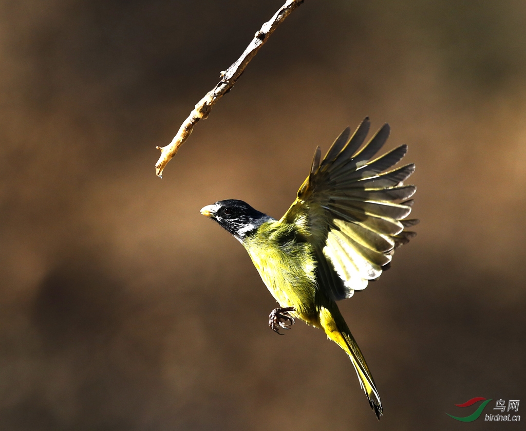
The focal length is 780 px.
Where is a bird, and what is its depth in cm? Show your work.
Pixel: (331, 237)
Edges: (280, 334), (369, 119)
Size in pixels = sqrt((369 - 280)^2 + (334 - 119)^2) = 233 px
Physical size ≈ 17.5 cm
Distance = focal length * physical size / size in pixels = 780 * 17.5 / 233 = 58.6 cm
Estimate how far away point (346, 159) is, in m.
0.567
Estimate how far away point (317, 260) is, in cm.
61.1
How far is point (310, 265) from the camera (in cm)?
61.3
